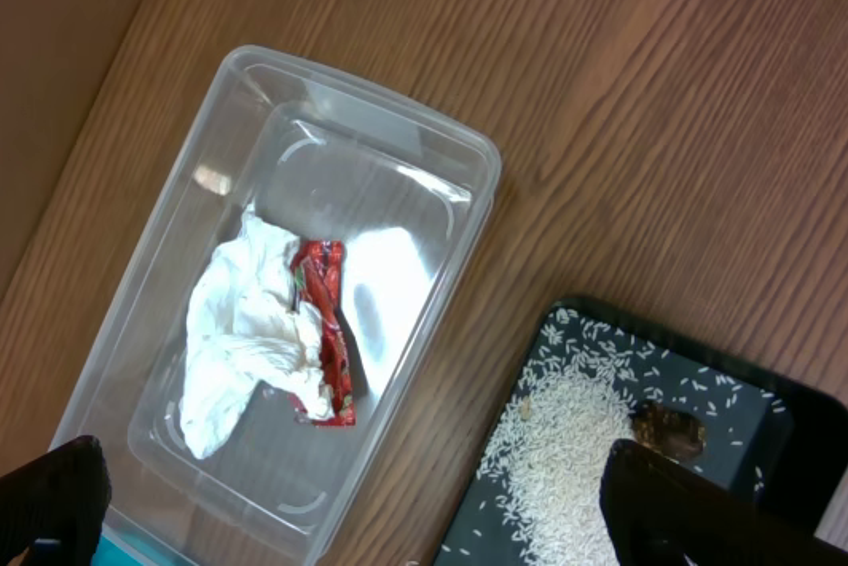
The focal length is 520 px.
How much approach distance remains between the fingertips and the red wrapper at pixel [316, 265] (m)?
0.285 metres along the approach axis.
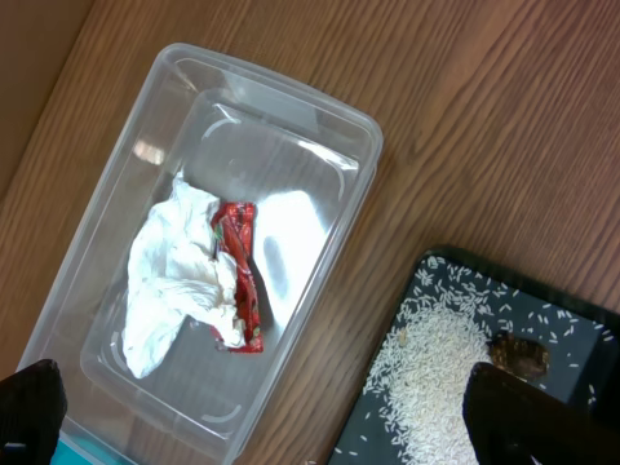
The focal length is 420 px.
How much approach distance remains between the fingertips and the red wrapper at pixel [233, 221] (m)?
0.285 metres along the approach axis.
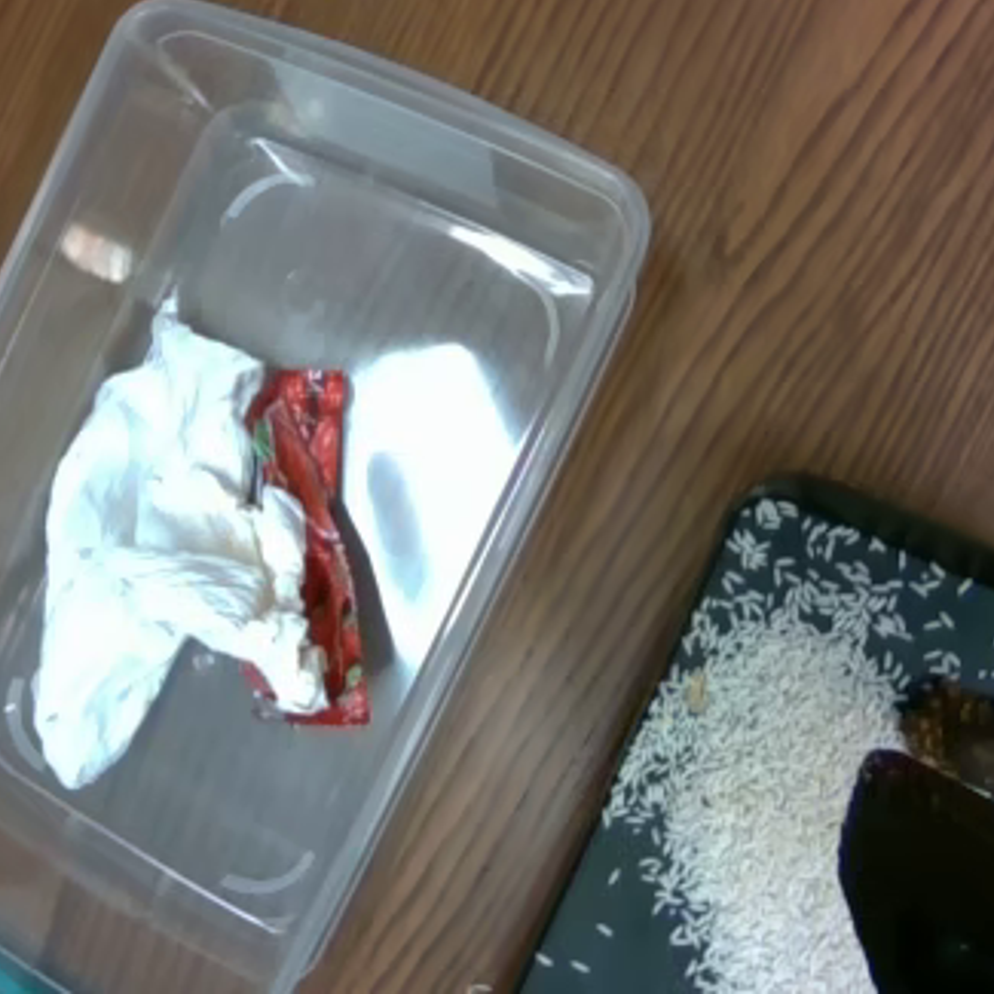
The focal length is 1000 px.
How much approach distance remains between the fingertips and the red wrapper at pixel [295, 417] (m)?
0.285 metres along the approach axis.
